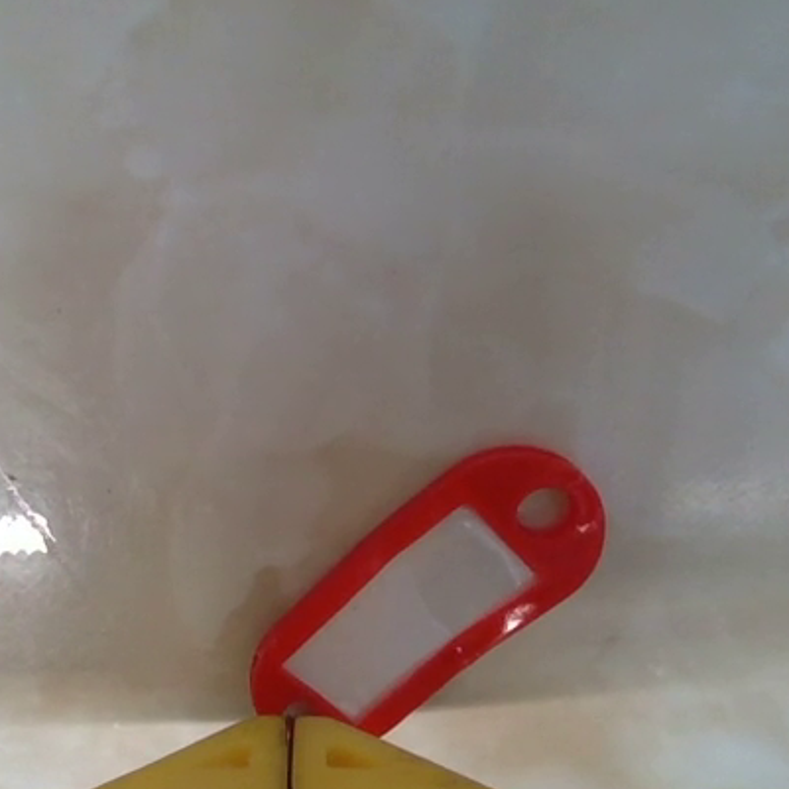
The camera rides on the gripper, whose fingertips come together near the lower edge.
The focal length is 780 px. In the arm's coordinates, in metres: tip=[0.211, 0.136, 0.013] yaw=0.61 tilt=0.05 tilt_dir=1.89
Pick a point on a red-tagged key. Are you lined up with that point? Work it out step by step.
Red-tagged key: at (465, 565)
Spot straight below the gripper: (291, 719)
Error right in the image ~ 0.021 m
Error up in the image ~ 0.022 m
Image right, in the arm's axes = (cos(yaw), sin(yaw)) = (cos(0.61), sin(0.61)) = (0.820, 0.573)
Image up, in the arm's axes = (-sin(yaw), cos(yaw)) = (-0.573, 0.820)
Move = error right * image right + error up * image up = 0.021 * (0.820, 0.573) + 0.022 * (-0.573, 0.820) = (0.005, 0.030) m
New position = tip + move = (0.211, 0.136) + (0.005, 0.030) = (0.216, 0.166) m
Distance to move = sqrt(0.005**2 + 0.030**2) = 0.030 m
Lined up (within 0.02 m)? 0.030 >= 0.02, so no
